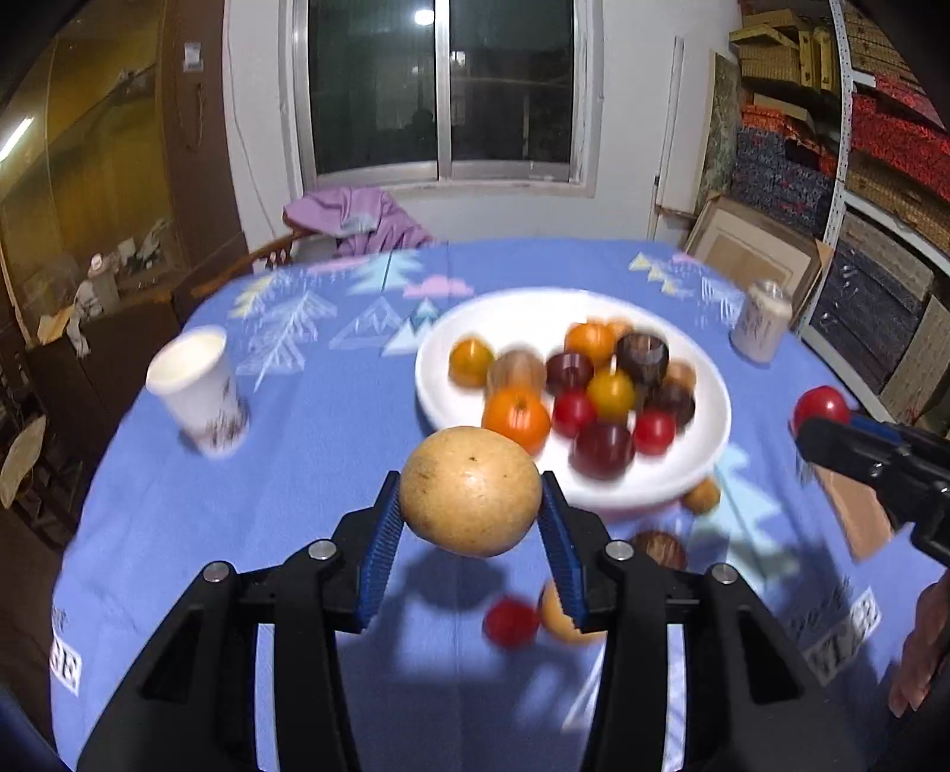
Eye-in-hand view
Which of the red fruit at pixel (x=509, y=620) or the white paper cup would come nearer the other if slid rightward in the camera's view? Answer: the white paper cup
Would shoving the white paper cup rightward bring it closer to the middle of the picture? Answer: yes
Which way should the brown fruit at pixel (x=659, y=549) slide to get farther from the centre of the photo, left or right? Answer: right
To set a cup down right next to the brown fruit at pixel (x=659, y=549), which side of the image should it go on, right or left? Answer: right
